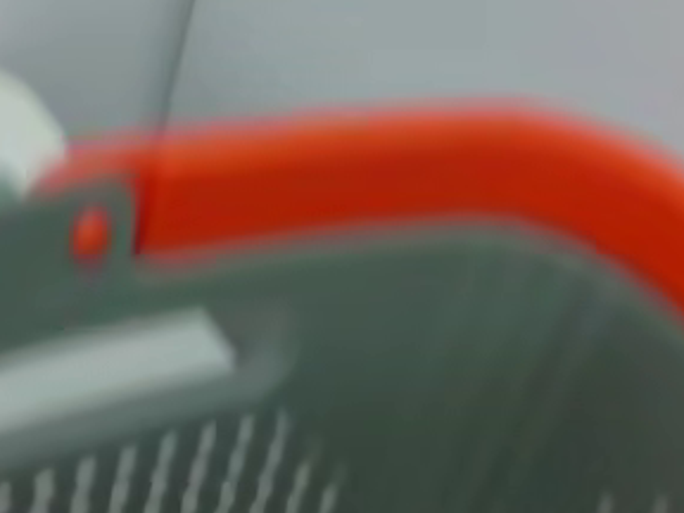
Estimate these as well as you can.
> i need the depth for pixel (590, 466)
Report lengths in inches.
13.8 in
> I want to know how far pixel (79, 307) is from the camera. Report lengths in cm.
27.3 cm
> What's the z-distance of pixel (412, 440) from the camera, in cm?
36.4 cm
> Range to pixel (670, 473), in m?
0.330 m
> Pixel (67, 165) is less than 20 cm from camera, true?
no
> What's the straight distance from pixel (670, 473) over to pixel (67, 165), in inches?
6.1 in
